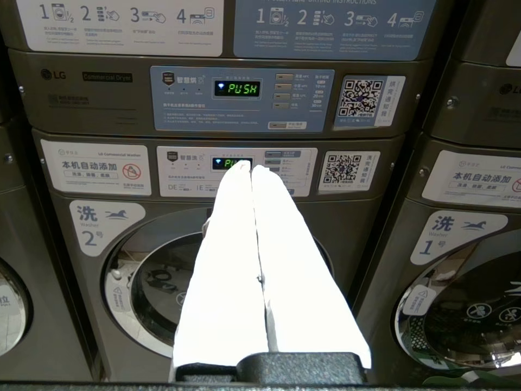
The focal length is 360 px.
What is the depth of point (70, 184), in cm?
66.5
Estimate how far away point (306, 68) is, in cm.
53.8
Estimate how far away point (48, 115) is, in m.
0.583
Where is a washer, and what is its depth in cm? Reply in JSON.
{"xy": [459, 308], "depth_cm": 84.2}
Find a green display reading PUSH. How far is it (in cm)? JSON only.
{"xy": [228, 87], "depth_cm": 55.1}
